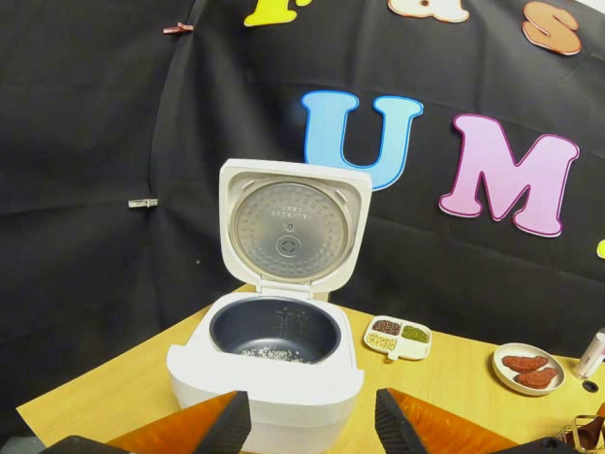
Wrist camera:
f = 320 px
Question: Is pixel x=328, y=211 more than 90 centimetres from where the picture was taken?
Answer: No.

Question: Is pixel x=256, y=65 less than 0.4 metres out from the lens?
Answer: No.

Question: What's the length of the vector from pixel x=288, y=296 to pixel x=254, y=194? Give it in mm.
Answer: 218

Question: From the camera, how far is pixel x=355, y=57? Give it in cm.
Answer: 73.0

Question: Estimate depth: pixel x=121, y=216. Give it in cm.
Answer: 91.2

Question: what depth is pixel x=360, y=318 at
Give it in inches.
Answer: 30.1

